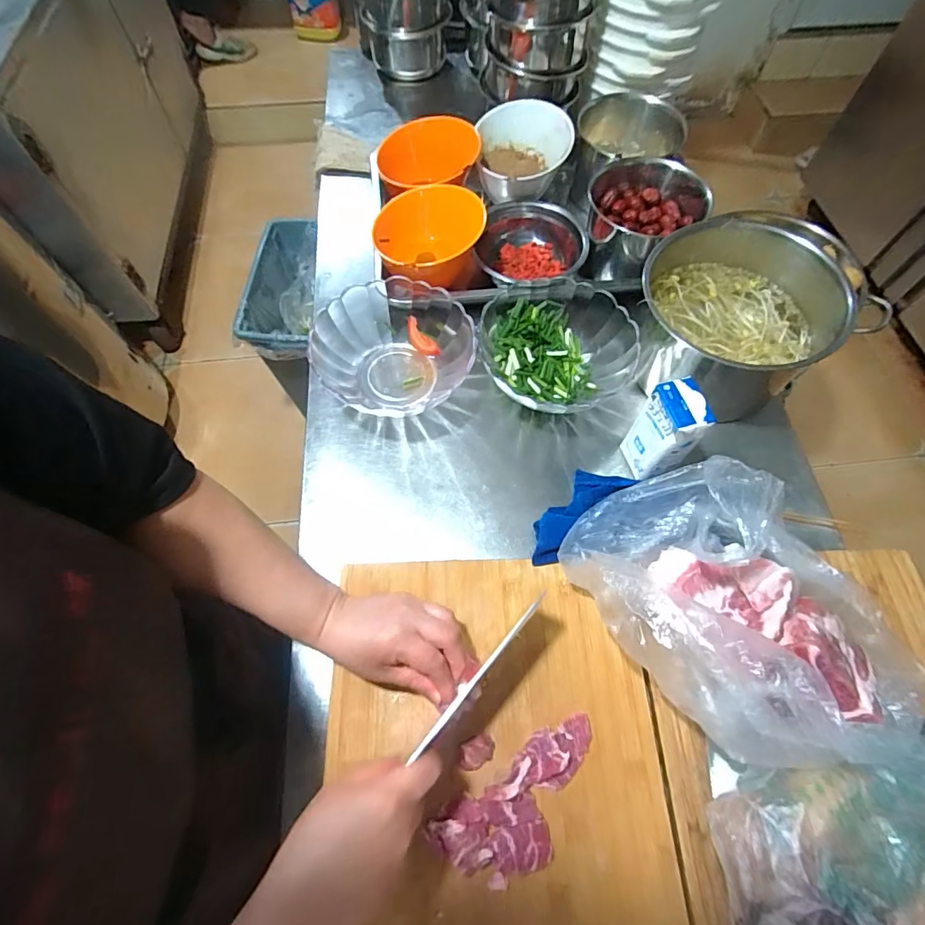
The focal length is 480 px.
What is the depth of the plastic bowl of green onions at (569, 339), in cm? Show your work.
Edge pixels: (478, 347), (640, 347)
Physical size ≈ 20.4 cm
Size in pixels = 640 − 478 = 162 px
Depth = focal length × physical size / size in pixels = 480 × 20.4 / 162 = 60.4 cm
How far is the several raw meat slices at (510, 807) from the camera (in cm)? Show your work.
Edge pixels: (440, 851), (589, 721)
Physical size ≈ 16.2 cm
Size in pixels = √((589 − 440)² + (851 − 721)²) = 198 px
Depth = focal length × physical size / size in pixels = 480 × 16.2 / 198 = 39.3 cm
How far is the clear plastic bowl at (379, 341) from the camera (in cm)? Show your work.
Edge pixels: (308, 346), (476, 346)
Physical size ≈ 21.0 cm
Size in pixels = 476 − 308 = 168 px
Depth = focal length × physical size / size in pixels = 480 × 21.0 / 168 = 60.0 cm
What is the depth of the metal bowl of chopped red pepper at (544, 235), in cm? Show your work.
Edge pixels: (475, 247), (588, 246)
Physical size ≈ 16.0 cm
Size in pixels = √((588 − 475)² + (247 − 246)²) = 113 px
Depth = focal length × physical size / size in pixels = 480 × 16.0 / 113 = 68.0 cm
